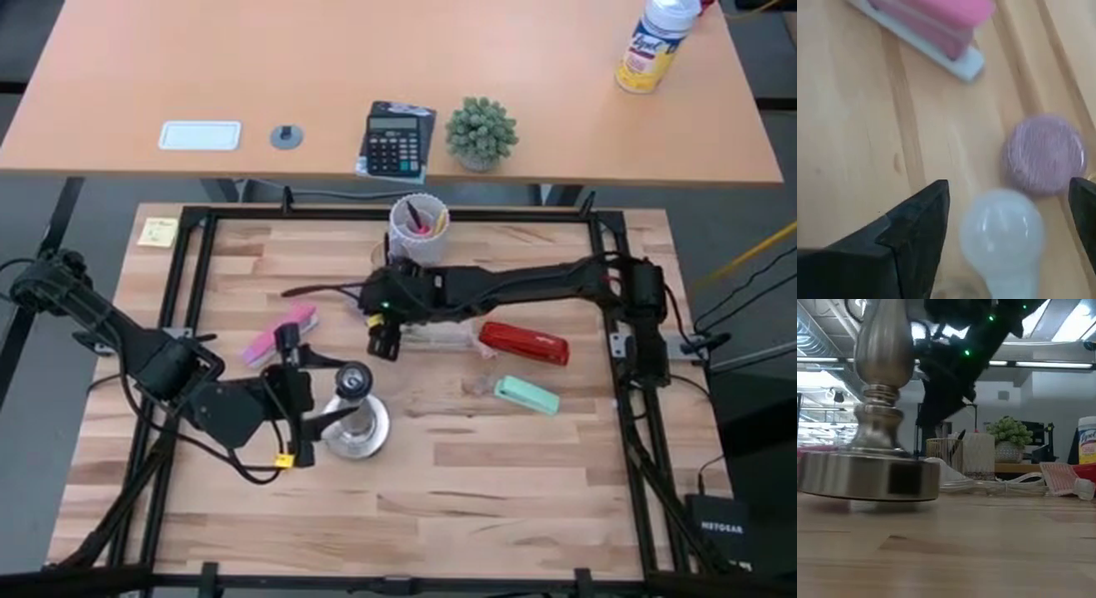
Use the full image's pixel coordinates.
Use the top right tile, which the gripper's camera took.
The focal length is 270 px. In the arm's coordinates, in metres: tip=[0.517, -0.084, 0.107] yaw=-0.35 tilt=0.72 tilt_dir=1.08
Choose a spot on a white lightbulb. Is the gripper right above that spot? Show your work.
White lightbulb: pixel (1003, 234)
Going straight down, the gripper lands at: (988, 211)
Gap right in the image ≈ 0.008 m
Gap up in the image ≈ -0.014 m
Image right, in the arm's axes = (cos(yaw), sin(yaw)) = (cos(-0.35), sin(-0.35)) = (0.939, -0.343)
Image up, in the arm's axes = (-sin(yaw), cos(yaw)) = (0.343, 0.939)
Move = gap right × image right + gap up × image up = 0.008 × (0.939, -0.343) + (-0.014) × (0.343, 0.939) = (0.003, -0.016) m
Target = tip + move = (0.517, -0.084) + (0.003, -0.016) = (0.520, -0.100) m
Length of the move = √(0.003² + (-0.016)²) = 0.016 m
Lined up (within 0.02 m)? 0.016 < 0.02, so yes
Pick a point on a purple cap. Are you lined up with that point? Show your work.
Purple cap: pixel (1044, 155)
Going straight down, the gripper lands at: (988, 211)
Gap right in the image ≈ 0.039 m
Gap up in the image ≈ 0.040 m
Image right, in the arm's axes = (cos(yaw), sin(yaw)) = (cos(-0.35), sin(-0.35)) = (0.939, -0.343)
Image up, in the arm's axes = (-sin(yaw), cos(yaw)) = (0.343, 0.939)
Move = gap right × image right + gap up × image up = 0.039 × (0.939, -0.343) + 0.040 × (0.343, 0.939) = (0.050, 0.024) m
Target = tip + move = (0.517, -0.084) + (0.050, 0.024) = (0.567, -0.060) m
Length of the move = √(0.050² + 0.024²) = 0.055 m
Lined up (within 0.02 m)? 0.055 ≥ 0.02, so no
